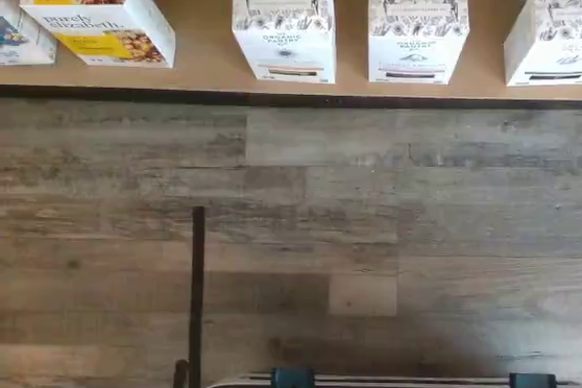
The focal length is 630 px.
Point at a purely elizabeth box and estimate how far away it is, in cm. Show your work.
Position in the image: (95, 8)
Edge pixels: (22, 8), (162, 15)
Size in pixels = sqrt((162 - 22)^2 + (15 - 8)^2) = 140 px
Physical size: about 18.0 cm
Distance = focal length * physical size / size in pixels = 630 * 18.0 / 140 = 81.0 cm
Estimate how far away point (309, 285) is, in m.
0.981
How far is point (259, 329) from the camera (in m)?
0.975
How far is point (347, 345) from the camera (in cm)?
96.5
